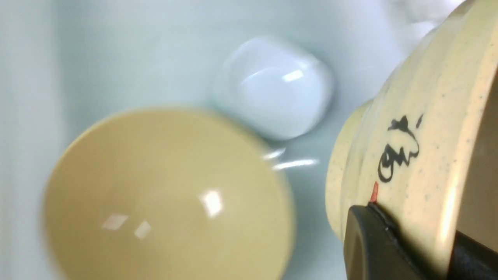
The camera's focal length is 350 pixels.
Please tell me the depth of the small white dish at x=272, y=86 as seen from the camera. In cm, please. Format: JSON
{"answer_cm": 45.7}

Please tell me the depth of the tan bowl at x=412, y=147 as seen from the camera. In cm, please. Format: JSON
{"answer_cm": 9.9}

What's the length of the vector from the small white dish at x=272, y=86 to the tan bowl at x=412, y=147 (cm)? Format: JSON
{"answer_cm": 36.6}

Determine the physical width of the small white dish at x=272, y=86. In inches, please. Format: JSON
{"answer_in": 5.7}

